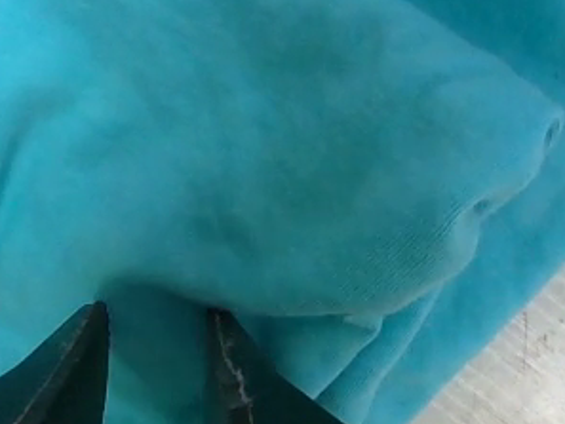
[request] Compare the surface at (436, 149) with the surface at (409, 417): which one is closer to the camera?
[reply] the surface at (436, 149)
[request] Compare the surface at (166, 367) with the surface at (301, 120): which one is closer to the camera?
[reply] the surface at (301, 120)
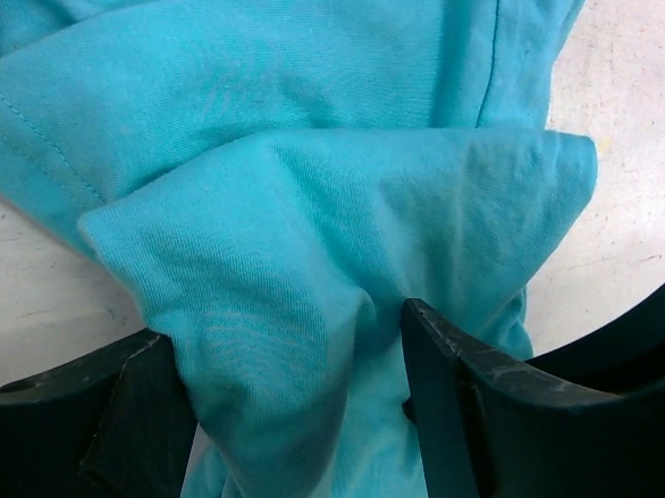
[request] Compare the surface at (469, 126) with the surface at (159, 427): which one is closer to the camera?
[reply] the surface at (159, 427)
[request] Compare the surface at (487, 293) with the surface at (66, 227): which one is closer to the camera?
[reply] the surface at (66, 227)
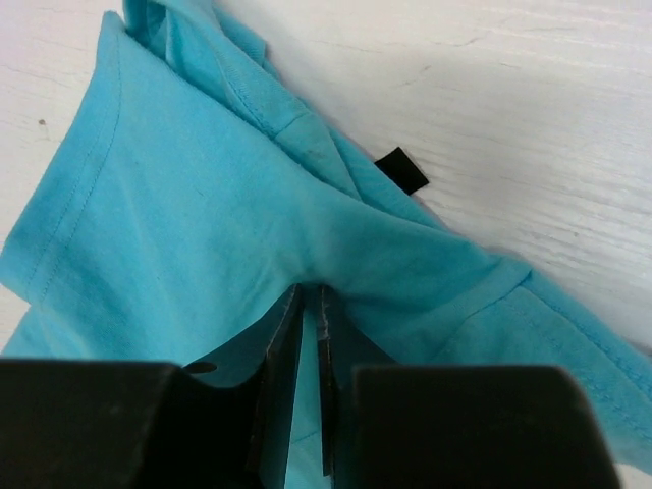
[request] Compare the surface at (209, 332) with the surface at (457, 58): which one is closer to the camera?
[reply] the surface at (457, 58)
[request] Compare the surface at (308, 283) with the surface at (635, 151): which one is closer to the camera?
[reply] the surface at (635, 151)
